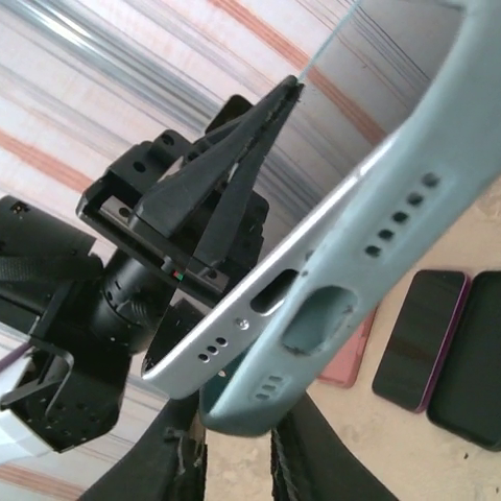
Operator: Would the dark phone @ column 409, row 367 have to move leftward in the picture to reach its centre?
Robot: yes
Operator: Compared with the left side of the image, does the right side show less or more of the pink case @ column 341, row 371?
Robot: more
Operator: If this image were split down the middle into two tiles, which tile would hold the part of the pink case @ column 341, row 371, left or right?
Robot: right
